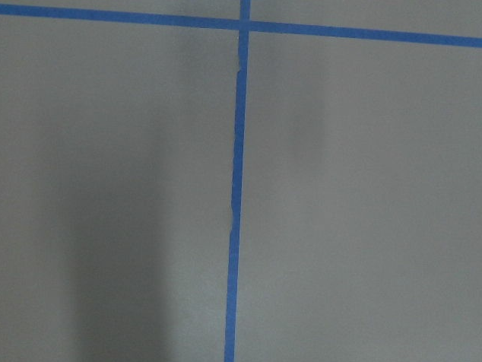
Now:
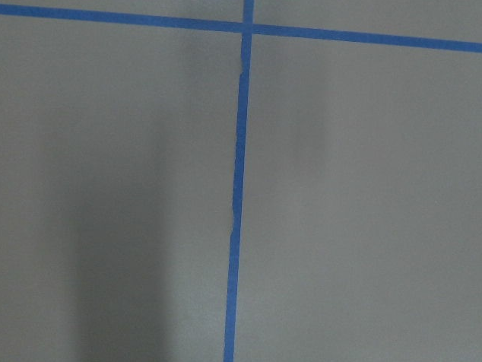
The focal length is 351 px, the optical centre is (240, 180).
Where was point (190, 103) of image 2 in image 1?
[187, 101]
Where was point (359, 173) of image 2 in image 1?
[358, 170]
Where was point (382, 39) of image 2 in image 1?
[380, 35]
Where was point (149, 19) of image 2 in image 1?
[145, 17]
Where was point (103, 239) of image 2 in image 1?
[102, 239]
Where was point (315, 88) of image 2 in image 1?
[313, 85]
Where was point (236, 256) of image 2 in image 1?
[235, 254]
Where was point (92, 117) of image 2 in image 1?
[89, 117]
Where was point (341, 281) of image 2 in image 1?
[341, 277]
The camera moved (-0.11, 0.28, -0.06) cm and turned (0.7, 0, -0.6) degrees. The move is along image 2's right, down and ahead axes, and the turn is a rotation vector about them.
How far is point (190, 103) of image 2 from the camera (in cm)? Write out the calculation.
Match in image 1: (187, 101)
Lens distortion: small
With the camera's turn undone = (187, 101) rotated by (-0.7, 0, 0.6) degrees = (188, 105)
Shift in x = 188 − 190 = -2 px, too small to triangulate
Depth ≈ 34.8 cm
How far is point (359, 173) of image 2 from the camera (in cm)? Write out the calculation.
Match in image 1: (358, 170)
Lens distortion: small
With the camera's turn undone = (358, 170) rotated by (-0.7, 0, 0.6) degrees = (358, 176)
Shift in y = 176 − 173 = 3 px, too small to triangulate
Depth ≈ 36.2 cm
